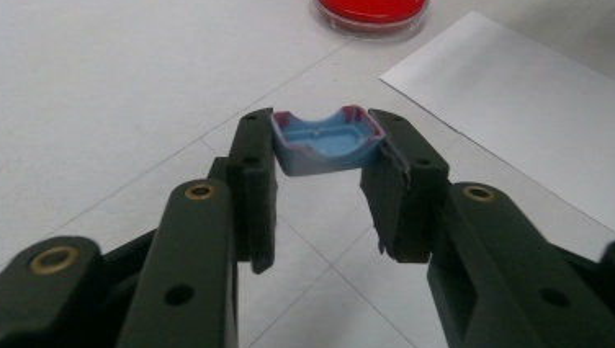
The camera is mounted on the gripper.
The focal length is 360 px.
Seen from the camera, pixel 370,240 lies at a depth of 6.1in.
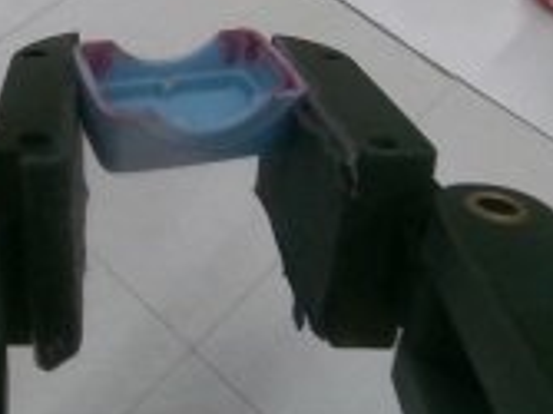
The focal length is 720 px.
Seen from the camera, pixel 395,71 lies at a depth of 7.7in.
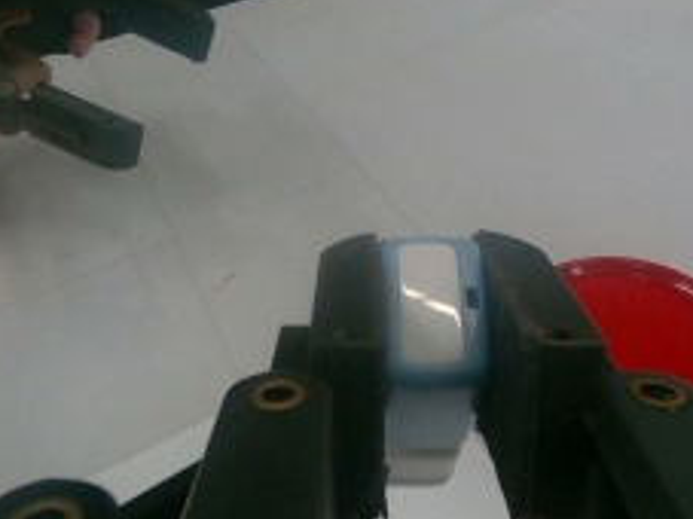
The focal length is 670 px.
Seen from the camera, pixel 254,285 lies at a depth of 10.6in.
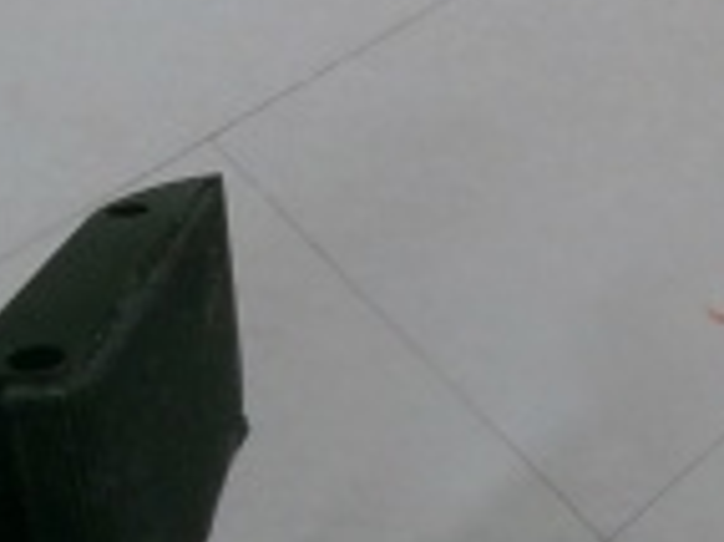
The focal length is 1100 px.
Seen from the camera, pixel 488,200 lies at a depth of 6.9in.
